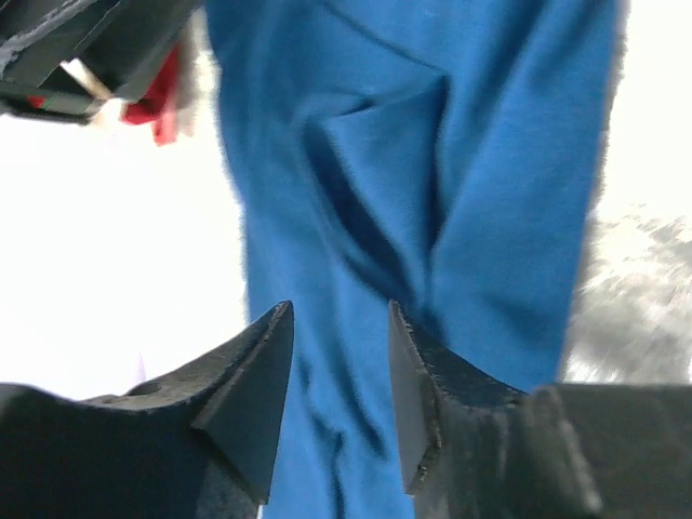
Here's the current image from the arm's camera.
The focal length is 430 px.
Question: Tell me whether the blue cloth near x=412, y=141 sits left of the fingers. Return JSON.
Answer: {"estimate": false}

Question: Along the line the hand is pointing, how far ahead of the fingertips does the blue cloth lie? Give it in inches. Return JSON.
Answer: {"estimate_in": 2.1}

